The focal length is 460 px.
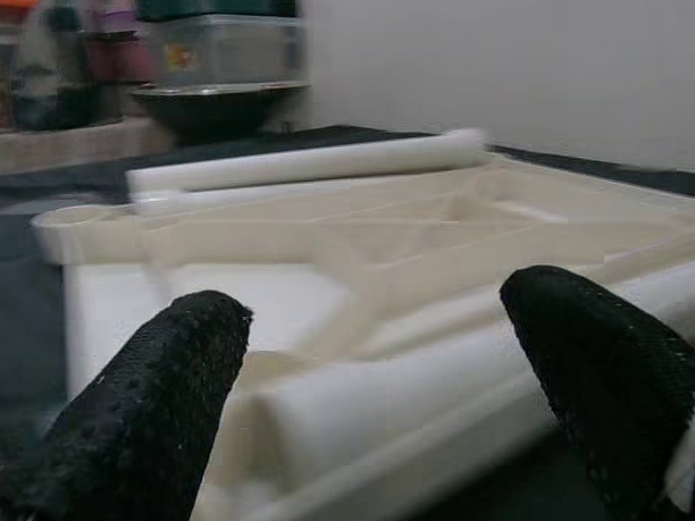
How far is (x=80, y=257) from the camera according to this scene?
0.34m

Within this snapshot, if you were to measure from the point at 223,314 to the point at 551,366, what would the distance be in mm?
64

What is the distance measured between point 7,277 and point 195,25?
0.77m

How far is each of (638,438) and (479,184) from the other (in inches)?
17.51

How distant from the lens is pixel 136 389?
61mm

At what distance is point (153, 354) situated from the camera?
6.8cm

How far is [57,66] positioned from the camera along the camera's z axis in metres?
1.03

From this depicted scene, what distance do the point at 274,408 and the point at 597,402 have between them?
7.4 centimetres

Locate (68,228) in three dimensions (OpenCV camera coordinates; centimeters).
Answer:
(-20.7, -2.3, 33.6)

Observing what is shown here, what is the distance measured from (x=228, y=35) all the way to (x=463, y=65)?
0.48 m

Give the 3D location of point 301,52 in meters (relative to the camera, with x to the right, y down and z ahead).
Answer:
(-0.109, -0.488, 1.072)

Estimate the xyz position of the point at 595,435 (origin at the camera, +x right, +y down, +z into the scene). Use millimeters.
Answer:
(40, 28, 72)

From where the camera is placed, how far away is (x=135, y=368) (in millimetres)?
65

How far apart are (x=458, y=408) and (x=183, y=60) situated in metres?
1.05

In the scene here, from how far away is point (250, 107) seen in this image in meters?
1.01

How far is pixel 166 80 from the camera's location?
3.419ft

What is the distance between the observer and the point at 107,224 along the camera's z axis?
1.110 feet

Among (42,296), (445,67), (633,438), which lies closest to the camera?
(633,438)

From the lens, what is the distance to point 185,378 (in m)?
0.07

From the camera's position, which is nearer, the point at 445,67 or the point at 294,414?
the point at 294,414

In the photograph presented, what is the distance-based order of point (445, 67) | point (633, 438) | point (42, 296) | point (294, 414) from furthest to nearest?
point (445, 67) → point (42, 296) → point (294, 414) → point (633, 438)

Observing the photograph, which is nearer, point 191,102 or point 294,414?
point 294,414

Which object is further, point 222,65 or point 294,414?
point 222,65
